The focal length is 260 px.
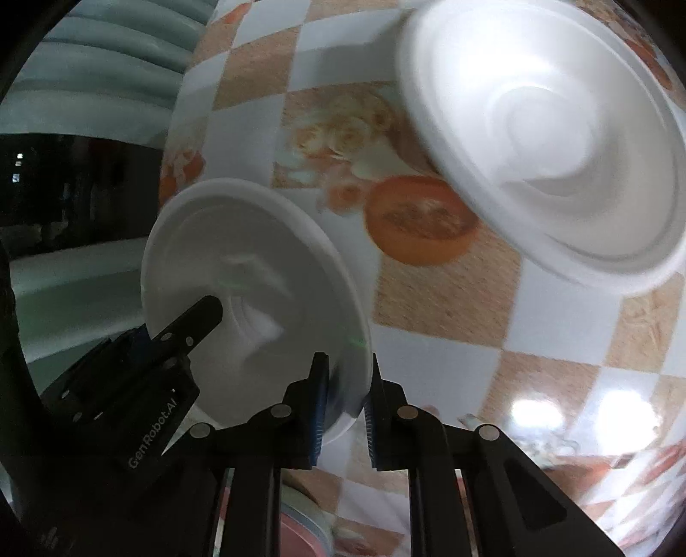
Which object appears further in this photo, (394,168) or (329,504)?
(329,504)

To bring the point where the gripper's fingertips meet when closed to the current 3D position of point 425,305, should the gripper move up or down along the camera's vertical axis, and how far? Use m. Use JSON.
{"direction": "up", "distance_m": 0.030}

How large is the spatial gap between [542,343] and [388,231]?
4.05 inches

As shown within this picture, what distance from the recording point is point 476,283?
0.118 meters

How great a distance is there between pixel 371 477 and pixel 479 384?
10.2 centimetres

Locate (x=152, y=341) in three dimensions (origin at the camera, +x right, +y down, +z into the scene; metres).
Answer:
(-0.099, 0.026, 0.109)

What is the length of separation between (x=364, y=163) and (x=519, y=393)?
151mm

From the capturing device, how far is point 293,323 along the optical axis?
0.142 m

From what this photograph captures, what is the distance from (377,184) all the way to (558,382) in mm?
149

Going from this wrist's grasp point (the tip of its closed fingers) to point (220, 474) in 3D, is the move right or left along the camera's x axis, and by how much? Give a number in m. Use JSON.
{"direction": "left", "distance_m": 0.036}

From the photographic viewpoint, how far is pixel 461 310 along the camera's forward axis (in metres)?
0.122

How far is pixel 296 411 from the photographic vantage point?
0.262ft

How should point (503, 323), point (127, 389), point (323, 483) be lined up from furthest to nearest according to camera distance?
1. point (323, 483)
2. point (503, 323)
3. point (127, 389)

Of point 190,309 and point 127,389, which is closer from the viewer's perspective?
point 127,389

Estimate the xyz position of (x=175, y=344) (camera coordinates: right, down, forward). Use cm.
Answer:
(-8.8, 2.8, 11.6)

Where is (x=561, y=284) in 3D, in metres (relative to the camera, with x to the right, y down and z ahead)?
(0.112, -0.004, 0.101)

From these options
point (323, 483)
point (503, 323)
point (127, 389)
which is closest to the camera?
point (127, 389)

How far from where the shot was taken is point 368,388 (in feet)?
0.321

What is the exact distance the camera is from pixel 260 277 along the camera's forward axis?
139 mm

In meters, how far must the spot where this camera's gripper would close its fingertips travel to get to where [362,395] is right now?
0.031

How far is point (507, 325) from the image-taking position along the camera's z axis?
11.4 cm

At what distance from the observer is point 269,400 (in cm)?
14.3

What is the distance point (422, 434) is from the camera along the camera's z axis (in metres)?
0.065

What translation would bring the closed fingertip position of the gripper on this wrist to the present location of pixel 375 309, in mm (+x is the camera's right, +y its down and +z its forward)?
(16, -27, 8)

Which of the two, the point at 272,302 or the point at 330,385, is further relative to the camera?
the point at 272,302

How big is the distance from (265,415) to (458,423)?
11.2 cm

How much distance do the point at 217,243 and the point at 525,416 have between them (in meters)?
0.199
